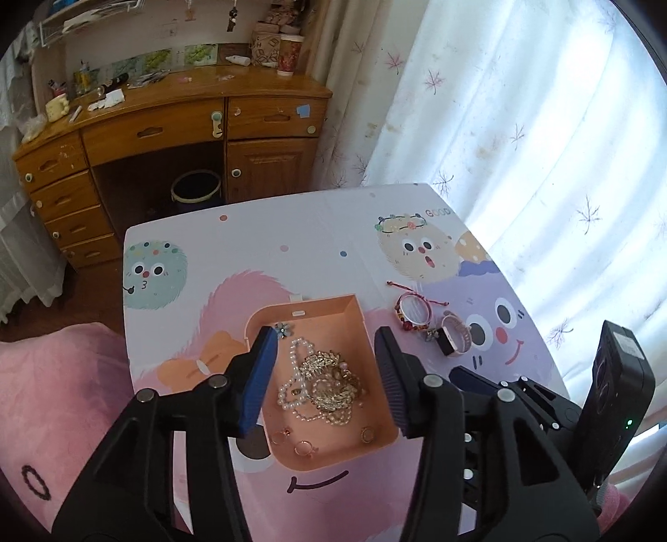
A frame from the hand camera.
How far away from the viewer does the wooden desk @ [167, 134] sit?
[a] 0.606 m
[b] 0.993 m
a
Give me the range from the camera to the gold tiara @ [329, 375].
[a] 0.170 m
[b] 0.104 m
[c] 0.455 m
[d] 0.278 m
d
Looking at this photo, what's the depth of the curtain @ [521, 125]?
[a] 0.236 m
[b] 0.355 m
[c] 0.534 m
b
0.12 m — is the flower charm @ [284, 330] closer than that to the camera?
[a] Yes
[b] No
b
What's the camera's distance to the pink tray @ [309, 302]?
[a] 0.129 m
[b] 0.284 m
b
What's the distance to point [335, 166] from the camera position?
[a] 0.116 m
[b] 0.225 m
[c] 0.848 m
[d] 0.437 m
c
